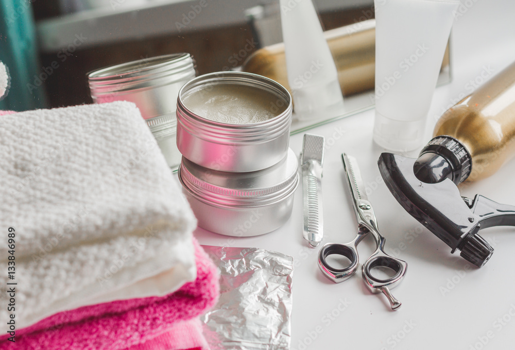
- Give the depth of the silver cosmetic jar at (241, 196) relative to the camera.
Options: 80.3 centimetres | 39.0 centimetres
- 39.0 centimetres
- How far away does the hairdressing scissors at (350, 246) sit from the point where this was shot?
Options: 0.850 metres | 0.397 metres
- 0.397 metres
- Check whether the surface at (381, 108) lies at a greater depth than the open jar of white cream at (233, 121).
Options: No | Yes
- Yes
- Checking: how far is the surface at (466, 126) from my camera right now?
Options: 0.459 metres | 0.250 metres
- 0.459 metres
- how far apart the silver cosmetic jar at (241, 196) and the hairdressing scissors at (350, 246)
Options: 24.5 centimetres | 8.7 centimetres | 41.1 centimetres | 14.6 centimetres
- 8.7 centimetres
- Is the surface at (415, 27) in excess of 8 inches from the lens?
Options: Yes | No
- Yes
